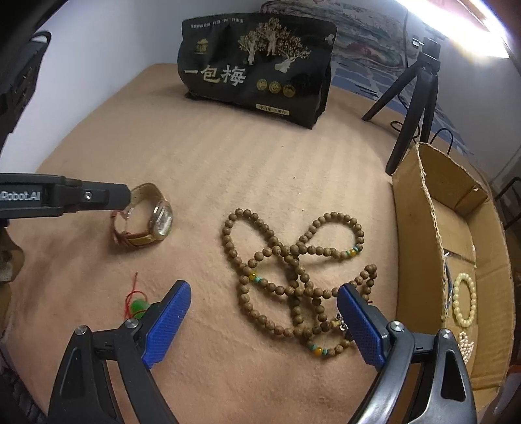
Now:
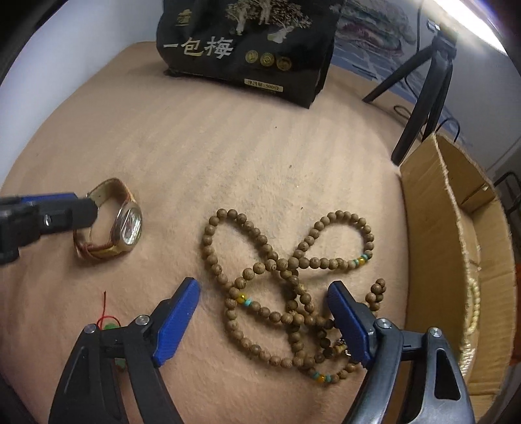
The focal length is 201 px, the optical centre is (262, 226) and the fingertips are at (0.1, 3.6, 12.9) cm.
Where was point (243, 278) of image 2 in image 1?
[254, 259]
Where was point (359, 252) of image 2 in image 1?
[351, 246]
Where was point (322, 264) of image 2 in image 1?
[317, 251]
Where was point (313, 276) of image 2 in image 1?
[312, 263]
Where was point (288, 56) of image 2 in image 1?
[292, 85]
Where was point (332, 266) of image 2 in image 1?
[326, 253]
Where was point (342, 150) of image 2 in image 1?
[339, 163]
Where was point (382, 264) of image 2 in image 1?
[372, 255]
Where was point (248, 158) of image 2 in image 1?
[260, 171]
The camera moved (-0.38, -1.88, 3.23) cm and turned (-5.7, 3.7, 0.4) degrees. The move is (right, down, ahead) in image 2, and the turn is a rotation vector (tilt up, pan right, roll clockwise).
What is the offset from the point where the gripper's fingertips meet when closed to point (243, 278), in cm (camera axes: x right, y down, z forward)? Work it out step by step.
Match in image 1: (254, 259)
Lens distortion: small
Corrected for the turn = (254, 259) rotated by (5.7, -3.7, -0.4) degrees = (241, 239)
Disparity in y = 239 − 278 = -39 px
Pixels from centre = 239 − 226 = 13 px
Depth = (focal length × move down − pixels from centre × move ahead) ÷ disparity = (201 × (-1.88) − 13 × 3.23) ÷ (-39) = (-377.88 − 41.99) ÷ (-39) = -419.87 ÷ (-39) = 10.8 cm
Right of the camera = (x − centre x) × depth ÷ focal length = (243 − 262) × 10.8 ÷ 201 = -1.0 cm
Down from the camera = (y − centre y) × depth ÷ focal length = (278 − 226) × 10.8 ÷ 201 = 2.8 cm
Offset = (right, down, depth) − fingertips = (-1.0, 2.8, 10.8) − (0.1, 3.6, 12.9) = (-1.1, -0.8, -2.1) cm
Would the fingertips close on that exact spot? maybe
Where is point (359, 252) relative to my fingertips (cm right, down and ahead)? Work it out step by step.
Match in image 1: (351, 246)
Lens distortion: small
Corrected for the turn = (351, 246) rotated by (5.7, -3.7, -0.4) degrees = (336, 225)
Disparity in y = 225 − 252 = -27 px
Pixels from centre = 225 − 226 = -1 px
Depth = (focal length × move down − pixels from centre × move ahead) ÷ disparity = (201 × (-1.88) − (-1) × 3.23) ÷ (-27) = (-377.88 − (-3.23)) ÷ (-27) = -374.65 ÷ (-27) = 13.9 cm
Right of the camera ≈ 7.4 cm
Down from the camera ≈ 2.0 cm
Offset = (right, down, depth) − fingertips = (7.4, 2.0, 13.9) − (0.1, 3.6, 12.9) = (7.3, -1.6, 1.0) cm
Would the fingertips close on that exact spot? no
